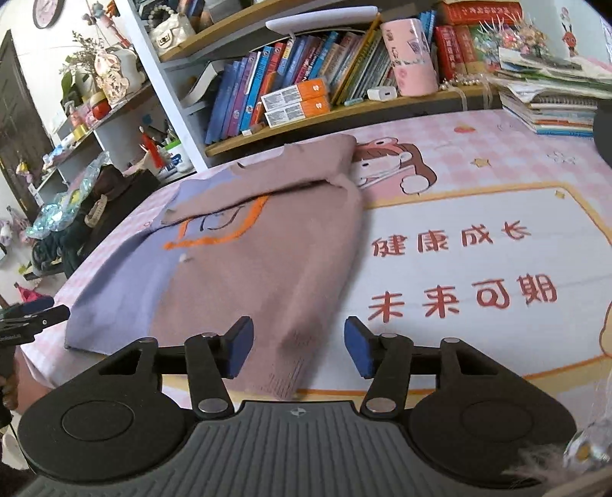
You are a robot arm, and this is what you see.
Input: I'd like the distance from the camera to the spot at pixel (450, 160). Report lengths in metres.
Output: 0.309
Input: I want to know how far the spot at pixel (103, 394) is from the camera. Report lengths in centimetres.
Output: 5.1
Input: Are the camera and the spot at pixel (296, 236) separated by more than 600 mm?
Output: No
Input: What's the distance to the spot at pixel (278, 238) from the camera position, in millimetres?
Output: 280
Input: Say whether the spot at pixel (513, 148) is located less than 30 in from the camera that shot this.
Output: Yes
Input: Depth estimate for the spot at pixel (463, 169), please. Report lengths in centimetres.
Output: 28.4
